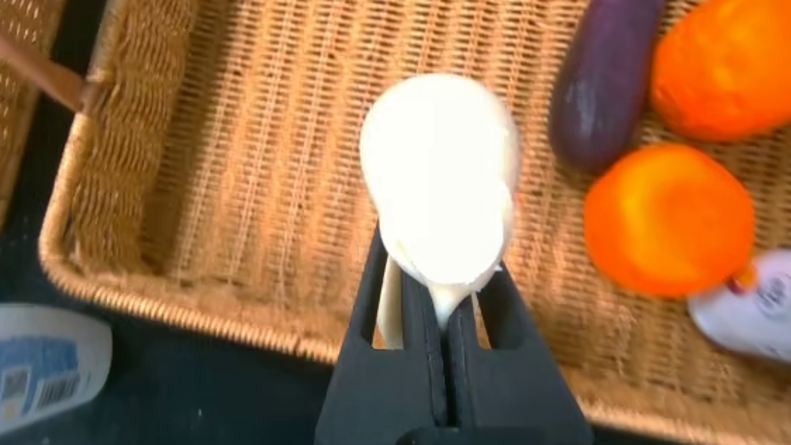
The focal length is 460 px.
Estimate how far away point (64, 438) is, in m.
0.271
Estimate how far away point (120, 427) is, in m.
0.270
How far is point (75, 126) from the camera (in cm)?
21.9
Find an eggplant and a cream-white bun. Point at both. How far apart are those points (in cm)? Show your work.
Eggplant: pixel (605, 65), depth ≈ 22.7 cm
Cream-white bun: pixel (439, 179), depth ≈ 7.8 cm
Gap across the image ≈ 12.2 cm
Depth gap = 22.7 − 7.8 = 14.9 cm
Total distance = √(gap across the image² + depth gap²) = √(12.2² + 14.9²) = 19.3 cm
